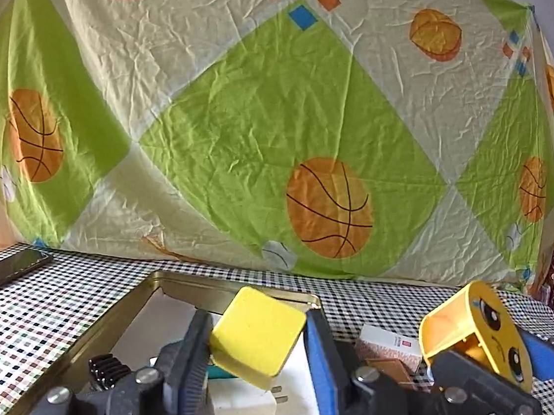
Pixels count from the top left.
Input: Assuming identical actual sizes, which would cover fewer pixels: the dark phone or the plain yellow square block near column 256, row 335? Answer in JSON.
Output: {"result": "the dark phone"}
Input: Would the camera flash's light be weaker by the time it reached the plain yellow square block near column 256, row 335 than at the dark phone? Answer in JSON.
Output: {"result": "no"}
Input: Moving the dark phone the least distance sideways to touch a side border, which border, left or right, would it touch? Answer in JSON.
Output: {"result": "left"}
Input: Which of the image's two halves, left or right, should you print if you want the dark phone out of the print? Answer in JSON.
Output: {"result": "right"}
